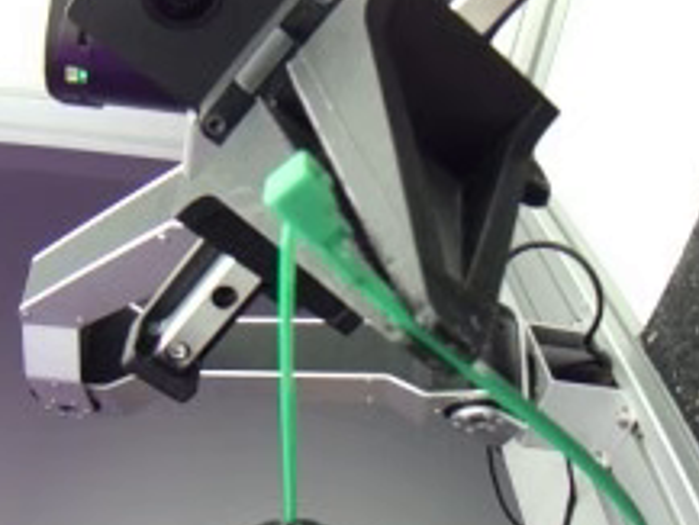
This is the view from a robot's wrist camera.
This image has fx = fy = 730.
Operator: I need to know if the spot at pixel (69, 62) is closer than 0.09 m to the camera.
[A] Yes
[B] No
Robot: B
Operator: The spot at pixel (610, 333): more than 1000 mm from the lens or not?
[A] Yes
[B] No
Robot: B
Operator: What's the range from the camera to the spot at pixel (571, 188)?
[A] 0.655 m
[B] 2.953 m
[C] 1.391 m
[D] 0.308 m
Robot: A
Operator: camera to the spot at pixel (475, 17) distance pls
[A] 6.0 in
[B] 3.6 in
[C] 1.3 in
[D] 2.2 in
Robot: A
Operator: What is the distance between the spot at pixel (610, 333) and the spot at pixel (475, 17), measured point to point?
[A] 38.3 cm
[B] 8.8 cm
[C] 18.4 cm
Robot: A
